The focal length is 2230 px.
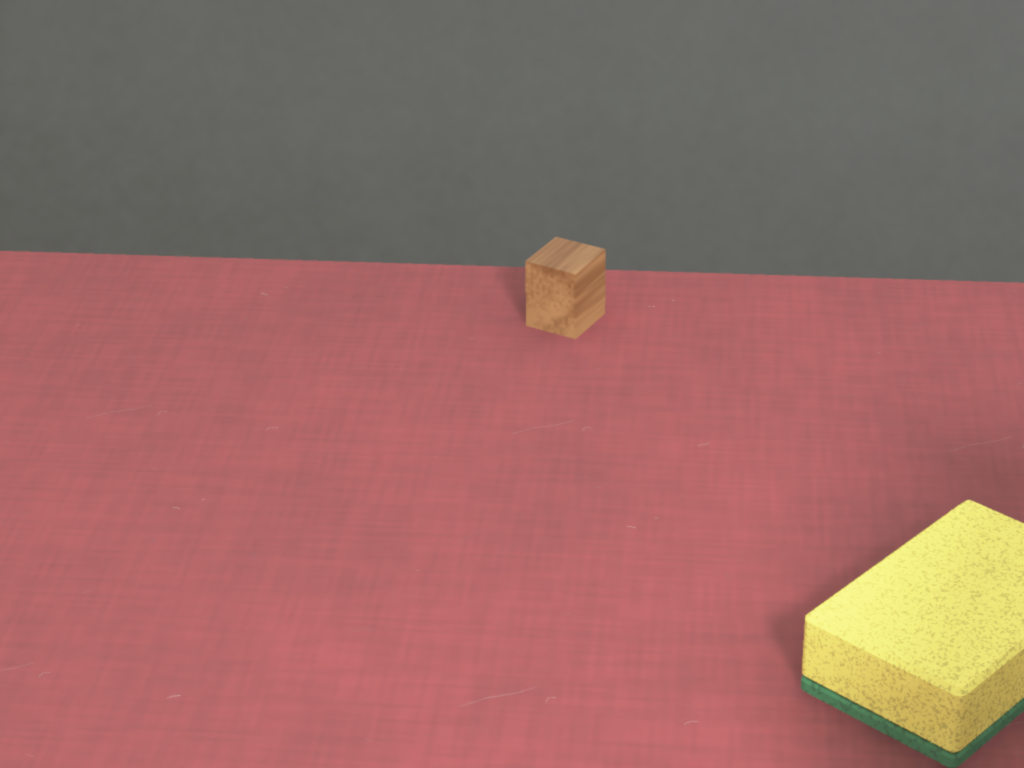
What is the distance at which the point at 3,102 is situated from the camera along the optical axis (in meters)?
1.367

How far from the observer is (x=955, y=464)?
3.091ft

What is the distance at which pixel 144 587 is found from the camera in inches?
34.42

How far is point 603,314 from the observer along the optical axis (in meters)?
1.060

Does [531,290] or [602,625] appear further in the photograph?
[531,290]

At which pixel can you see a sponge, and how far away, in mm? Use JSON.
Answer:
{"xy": [929, 637], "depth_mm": 782}

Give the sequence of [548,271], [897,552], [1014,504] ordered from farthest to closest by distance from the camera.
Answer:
[548,271] > [1014,504] > [897,552]

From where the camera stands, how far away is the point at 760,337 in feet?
3.410

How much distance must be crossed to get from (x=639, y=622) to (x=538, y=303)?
0.235 metres

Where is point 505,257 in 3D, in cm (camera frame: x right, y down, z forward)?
(-0.4, -7.9, 138.7)

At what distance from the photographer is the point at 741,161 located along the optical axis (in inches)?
52.72

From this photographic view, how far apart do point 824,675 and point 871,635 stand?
0.027 m

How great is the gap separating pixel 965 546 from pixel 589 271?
26.9 centimetres

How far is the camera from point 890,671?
2.542 ft

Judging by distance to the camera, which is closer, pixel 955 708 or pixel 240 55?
pixel 955 708

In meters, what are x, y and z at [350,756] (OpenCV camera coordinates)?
(-0.057, 0.131, 0.784)

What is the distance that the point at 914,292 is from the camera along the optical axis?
1.075 metres

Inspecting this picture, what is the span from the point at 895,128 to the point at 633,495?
1.554 ft
